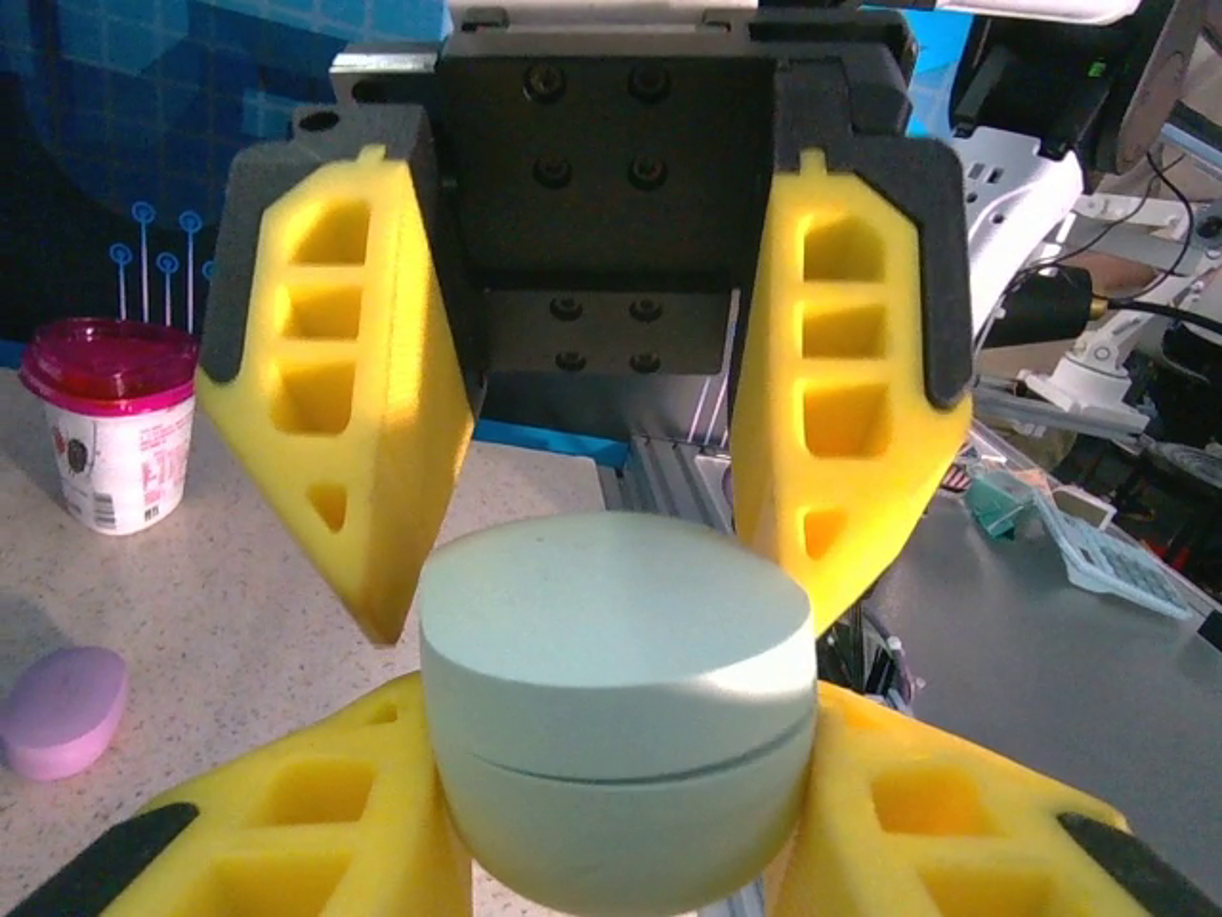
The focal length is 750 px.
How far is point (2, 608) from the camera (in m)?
0.381
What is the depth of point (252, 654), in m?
0.395
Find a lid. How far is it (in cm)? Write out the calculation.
Position in the image: (600, 644)
Edges: (423, 655), (814, 635)
Span in the image = √((814 − 423)² + (655 − 635)²) = 392 px
True span ≈ 3.6 cm
Depth = focal length × true span ÷ span in the image = 750 × 3.6 ÷ 392 = 6.9 cm
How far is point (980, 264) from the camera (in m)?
0.377
